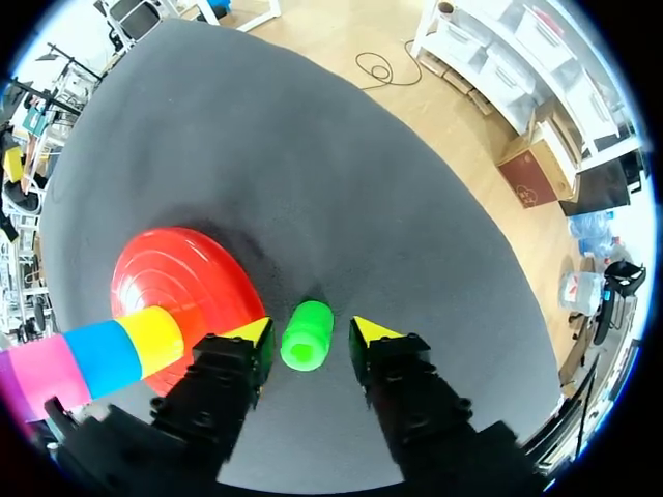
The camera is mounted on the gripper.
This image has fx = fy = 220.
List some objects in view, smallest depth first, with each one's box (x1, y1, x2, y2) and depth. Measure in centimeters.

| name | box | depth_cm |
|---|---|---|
| green plastic cylinder | [281, 300, 334, 372] | 9.2 |
| brown cardboard box | [468, 89, 494, 116] | 79.2 |
| brown cardboard box | [442, 68, 473, 95] | 80.6 |
| black cable | [355, 39, 423, 91] | 86.5 |

